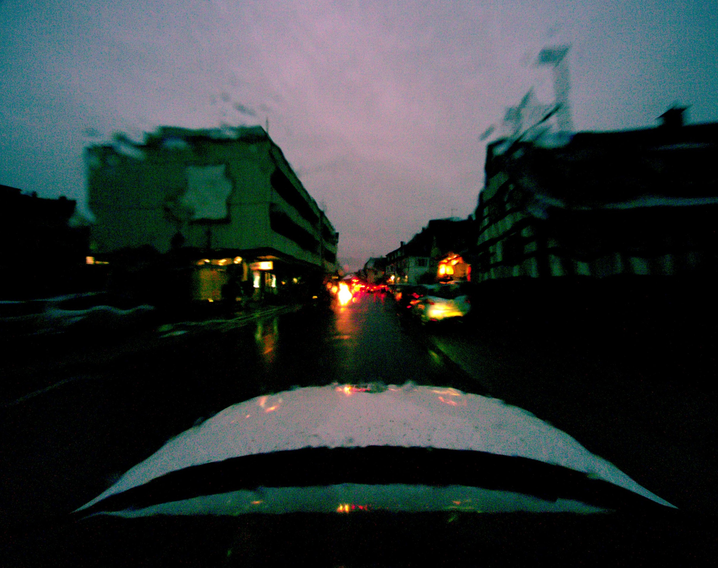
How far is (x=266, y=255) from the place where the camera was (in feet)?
59.6

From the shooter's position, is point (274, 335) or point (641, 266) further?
point (641, 266)

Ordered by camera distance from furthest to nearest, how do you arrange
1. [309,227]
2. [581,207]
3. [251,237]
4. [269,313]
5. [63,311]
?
[309,227], [251,237], [269,313], [63,311], [581,207]

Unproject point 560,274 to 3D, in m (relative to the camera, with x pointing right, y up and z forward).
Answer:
(7.35, 0.29, 10.08)

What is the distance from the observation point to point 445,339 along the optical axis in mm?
7153

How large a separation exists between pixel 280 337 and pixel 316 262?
79.0 feet

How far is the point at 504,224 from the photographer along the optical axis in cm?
1360

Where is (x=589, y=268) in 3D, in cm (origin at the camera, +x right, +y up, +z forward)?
(837, 52, 998)

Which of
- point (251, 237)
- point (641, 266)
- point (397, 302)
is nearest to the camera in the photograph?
point (641, 266)

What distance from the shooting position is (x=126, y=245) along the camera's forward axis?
1845 cm

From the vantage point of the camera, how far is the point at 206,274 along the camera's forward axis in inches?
669

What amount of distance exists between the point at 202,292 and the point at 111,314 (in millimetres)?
7911

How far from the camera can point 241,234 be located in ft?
59.2

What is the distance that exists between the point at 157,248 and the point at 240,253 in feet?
19.0

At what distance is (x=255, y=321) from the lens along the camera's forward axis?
12.1 m

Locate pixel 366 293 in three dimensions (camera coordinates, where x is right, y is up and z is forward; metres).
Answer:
(0.50, -1.85, 46.17)

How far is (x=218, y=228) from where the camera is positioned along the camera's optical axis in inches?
714

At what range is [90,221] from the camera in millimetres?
18603

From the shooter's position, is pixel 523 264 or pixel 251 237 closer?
pixel 523 264

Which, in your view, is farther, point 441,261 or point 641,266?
point 441,261

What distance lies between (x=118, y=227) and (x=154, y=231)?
2.66m

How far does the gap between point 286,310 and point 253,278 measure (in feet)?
14.8

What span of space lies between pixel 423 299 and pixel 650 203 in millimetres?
8994
